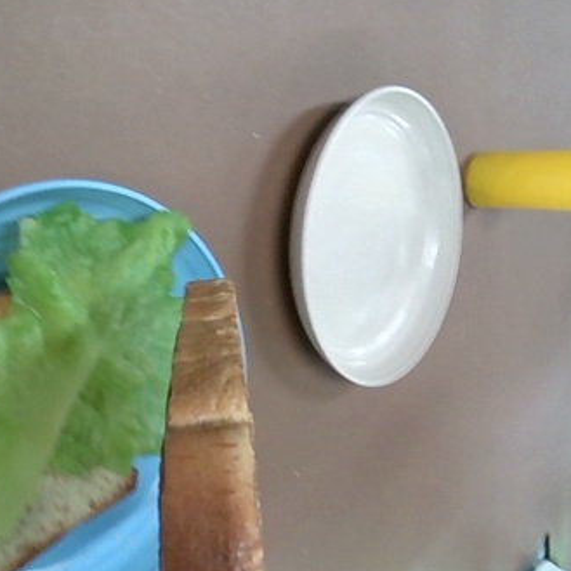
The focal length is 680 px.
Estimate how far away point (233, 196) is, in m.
0.381
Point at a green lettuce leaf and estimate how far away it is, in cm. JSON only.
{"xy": [59, 382], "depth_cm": 24.8}
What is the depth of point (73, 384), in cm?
25.4
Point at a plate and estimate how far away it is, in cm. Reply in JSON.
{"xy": [377, 235], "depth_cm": 49.1}
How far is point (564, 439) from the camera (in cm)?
98.8
